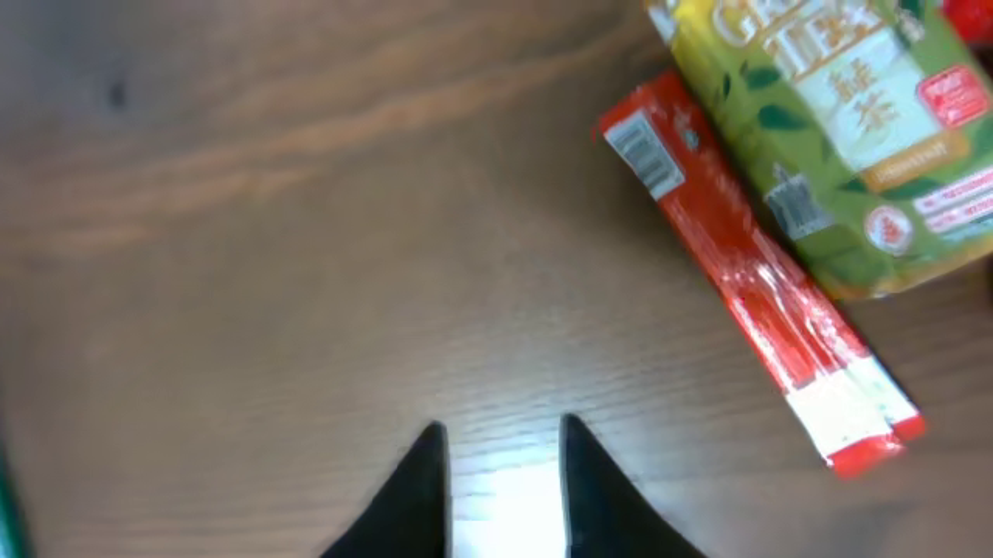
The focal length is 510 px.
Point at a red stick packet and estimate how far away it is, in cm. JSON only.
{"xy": [745, 265], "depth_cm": 18.0}
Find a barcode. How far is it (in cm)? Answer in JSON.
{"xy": [636, 148], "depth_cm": 19.3}
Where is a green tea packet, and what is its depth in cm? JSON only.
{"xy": [840, 140], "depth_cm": 14.9}
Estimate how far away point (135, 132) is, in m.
0.26
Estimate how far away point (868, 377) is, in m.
0.17
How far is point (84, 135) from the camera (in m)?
0.27
